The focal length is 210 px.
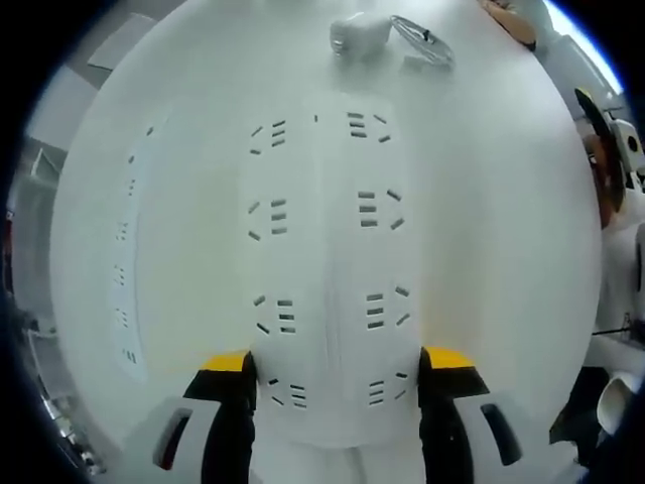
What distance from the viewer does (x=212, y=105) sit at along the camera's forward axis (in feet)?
0.386

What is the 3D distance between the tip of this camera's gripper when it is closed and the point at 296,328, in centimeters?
3.6

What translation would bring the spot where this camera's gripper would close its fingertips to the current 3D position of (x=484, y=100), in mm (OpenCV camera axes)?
(151, -198, 1)

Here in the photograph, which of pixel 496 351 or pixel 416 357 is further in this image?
pixel 496 351

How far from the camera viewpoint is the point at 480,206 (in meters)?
0.123

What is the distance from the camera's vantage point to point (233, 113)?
0.381 ft

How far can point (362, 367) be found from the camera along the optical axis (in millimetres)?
92

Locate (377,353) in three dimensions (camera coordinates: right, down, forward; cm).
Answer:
(2.3, 4.9, 9.4)

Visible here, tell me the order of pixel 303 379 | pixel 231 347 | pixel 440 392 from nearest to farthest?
pixel 440 392, pixel 303 379, pixel 231 347

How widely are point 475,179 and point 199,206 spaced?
0.193m

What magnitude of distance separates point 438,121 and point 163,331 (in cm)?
25.9

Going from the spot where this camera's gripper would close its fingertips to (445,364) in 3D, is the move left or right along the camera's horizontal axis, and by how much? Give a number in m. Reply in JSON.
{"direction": "right", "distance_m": 0.056}

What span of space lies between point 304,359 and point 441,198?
0.411ft

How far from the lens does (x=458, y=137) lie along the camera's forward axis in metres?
0.124

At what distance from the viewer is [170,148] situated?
0.118m

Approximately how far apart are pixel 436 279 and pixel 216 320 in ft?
0.465

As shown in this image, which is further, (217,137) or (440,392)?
(217,137)

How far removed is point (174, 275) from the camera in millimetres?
117

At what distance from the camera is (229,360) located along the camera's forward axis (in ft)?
0.284

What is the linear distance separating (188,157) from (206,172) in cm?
2.5

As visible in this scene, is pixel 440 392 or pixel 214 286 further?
pixel 214 286

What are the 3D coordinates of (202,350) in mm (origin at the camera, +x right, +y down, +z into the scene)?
(-88, 66, 115)

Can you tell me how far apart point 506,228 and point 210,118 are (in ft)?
0.788

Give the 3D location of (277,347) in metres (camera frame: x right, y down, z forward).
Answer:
(-0.026, 0.047, 0.096)

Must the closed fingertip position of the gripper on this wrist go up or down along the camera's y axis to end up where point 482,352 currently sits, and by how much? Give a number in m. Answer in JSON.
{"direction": "down", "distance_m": 0.026}

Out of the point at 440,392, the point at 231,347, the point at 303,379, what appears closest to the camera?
the point at 440,392

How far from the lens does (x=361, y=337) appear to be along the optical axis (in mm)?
94
